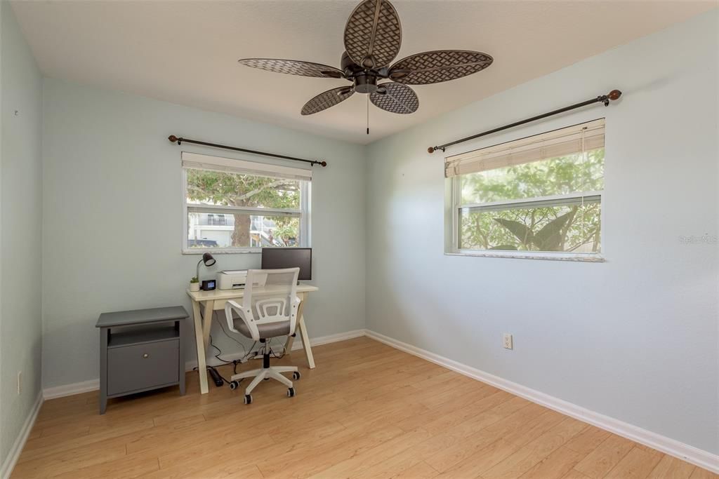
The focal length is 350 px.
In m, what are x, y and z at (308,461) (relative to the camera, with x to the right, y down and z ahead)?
(-0.27, 1.20, 1.86)

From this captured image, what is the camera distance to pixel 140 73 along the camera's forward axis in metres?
2.50

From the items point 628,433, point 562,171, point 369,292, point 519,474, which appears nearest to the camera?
point 519,474

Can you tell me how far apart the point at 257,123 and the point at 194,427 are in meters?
2.72

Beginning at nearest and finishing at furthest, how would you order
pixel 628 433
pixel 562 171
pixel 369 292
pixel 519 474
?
pixel 519 474, pixel 628 433, pixel 562 171, pixel 369 292

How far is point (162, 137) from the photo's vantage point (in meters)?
3.02

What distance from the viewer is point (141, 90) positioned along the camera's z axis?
2.78m

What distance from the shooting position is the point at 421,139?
3.54 meters

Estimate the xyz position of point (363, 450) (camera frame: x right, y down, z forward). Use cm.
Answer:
(2, 120, 197)

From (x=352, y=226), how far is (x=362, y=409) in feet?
7.39

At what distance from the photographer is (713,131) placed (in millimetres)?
1797

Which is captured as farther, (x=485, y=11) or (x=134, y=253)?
(x=134, y=253)

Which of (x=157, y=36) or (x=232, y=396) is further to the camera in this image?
(x=232, y=396)

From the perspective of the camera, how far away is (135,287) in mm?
2893

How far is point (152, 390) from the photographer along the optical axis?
2.71 m

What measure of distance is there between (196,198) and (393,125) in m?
2.07

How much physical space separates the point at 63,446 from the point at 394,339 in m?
2.83

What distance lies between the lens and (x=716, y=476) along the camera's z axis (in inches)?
68.5

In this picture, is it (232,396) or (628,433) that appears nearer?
(628,433)

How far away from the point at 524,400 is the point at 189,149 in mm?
3484

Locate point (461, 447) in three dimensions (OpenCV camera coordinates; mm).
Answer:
(591, 1202, 1998)

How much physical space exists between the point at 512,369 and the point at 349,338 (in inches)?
77.3

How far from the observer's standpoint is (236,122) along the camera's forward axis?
338cm
